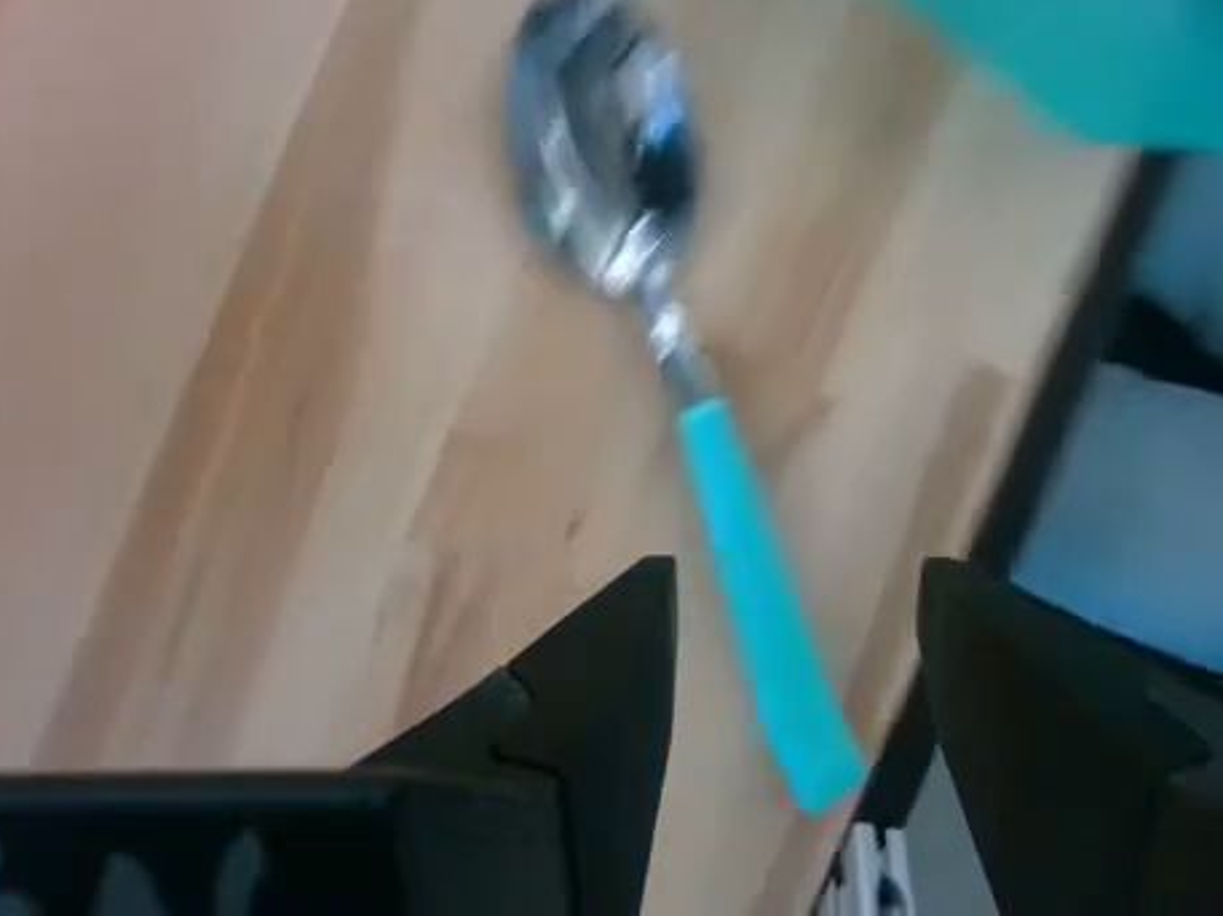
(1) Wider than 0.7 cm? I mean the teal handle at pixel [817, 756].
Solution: Yes.
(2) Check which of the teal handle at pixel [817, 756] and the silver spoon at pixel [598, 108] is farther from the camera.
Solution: The teal handle.
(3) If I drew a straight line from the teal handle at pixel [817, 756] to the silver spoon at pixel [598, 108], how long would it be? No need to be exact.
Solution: About 16 cm.
